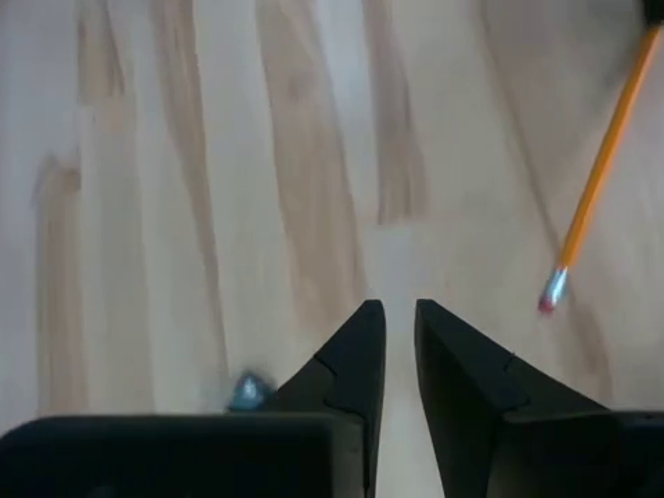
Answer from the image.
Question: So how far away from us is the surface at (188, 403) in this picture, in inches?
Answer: 10 inches

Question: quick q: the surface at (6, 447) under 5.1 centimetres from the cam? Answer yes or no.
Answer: yes

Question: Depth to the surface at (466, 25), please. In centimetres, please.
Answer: 26 centimetres

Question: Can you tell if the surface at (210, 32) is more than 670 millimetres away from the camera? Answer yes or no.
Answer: no

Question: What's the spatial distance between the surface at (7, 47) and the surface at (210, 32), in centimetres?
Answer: 17 centimetres

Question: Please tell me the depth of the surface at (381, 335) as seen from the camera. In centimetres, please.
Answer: 9 centimetres

